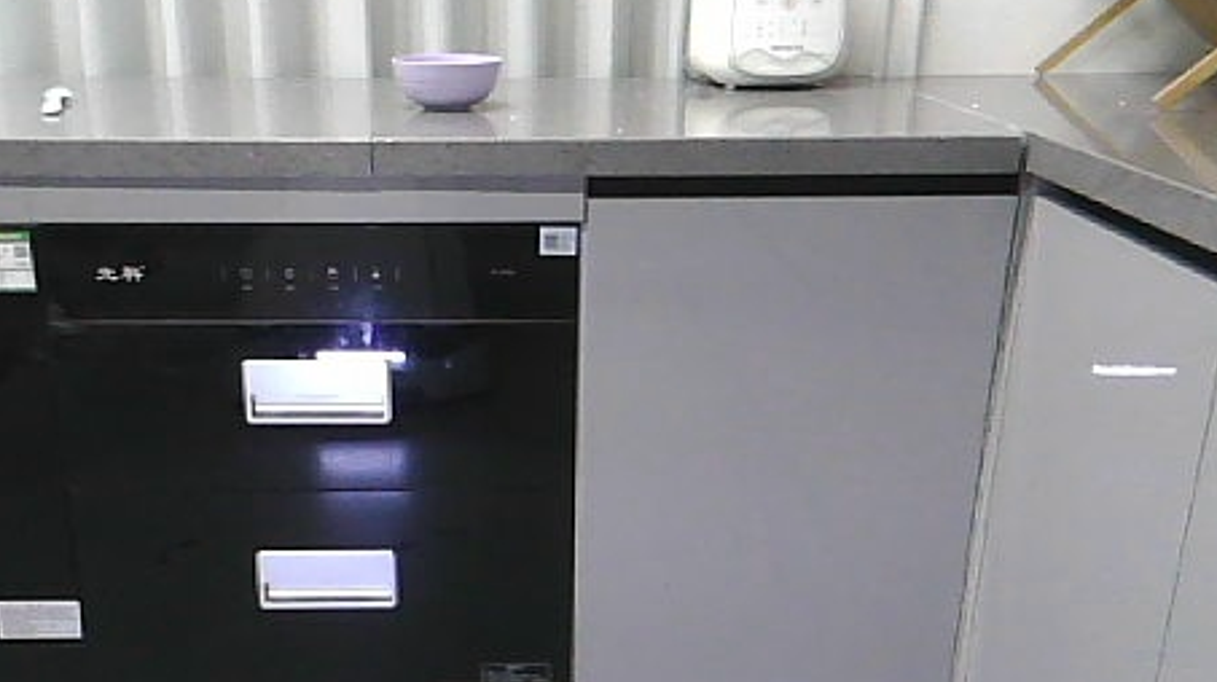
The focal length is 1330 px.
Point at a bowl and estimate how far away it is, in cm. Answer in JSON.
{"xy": [447, 81], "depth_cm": 155.3}
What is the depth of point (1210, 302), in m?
1.043
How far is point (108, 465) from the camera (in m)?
1.525
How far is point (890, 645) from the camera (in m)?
1.623
